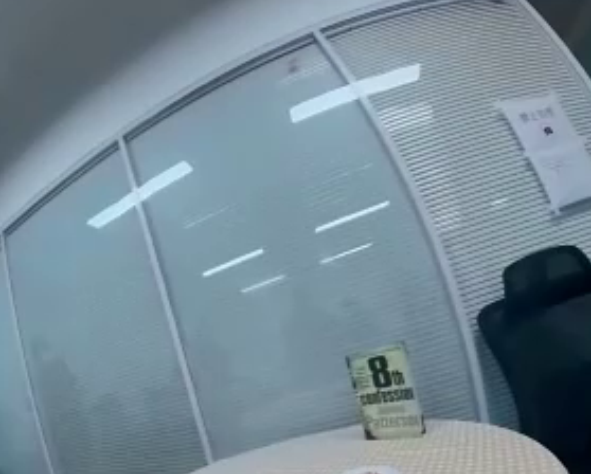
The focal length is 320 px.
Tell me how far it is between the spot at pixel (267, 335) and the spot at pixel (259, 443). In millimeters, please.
Somewhere around 442 millimeters.
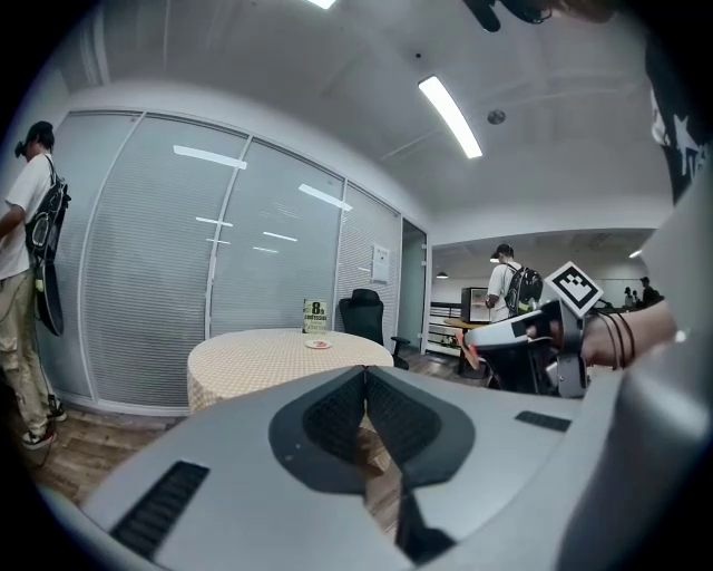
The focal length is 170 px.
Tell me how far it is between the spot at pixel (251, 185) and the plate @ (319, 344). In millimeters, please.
Somewhere around 1344 millimeters.
